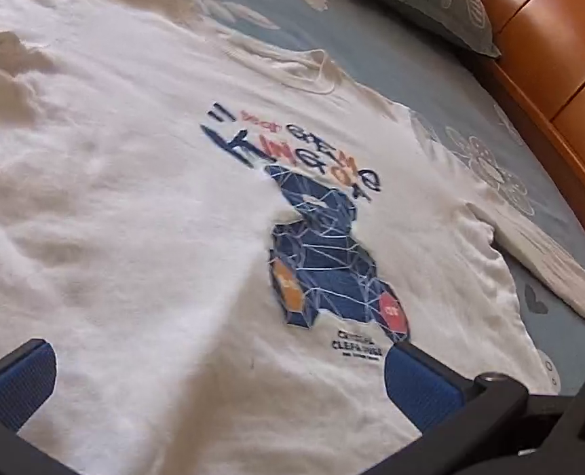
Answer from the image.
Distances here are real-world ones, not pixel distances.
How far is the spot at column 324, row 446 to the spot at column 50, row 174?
16.6 cm
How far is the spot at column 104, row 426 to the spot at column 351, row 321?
14.7 cm
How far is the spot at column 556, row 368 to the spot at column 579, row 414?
37.3 cm
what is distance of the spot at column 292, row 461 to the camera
18.6 cm
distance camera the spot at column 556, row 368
39.3 cm
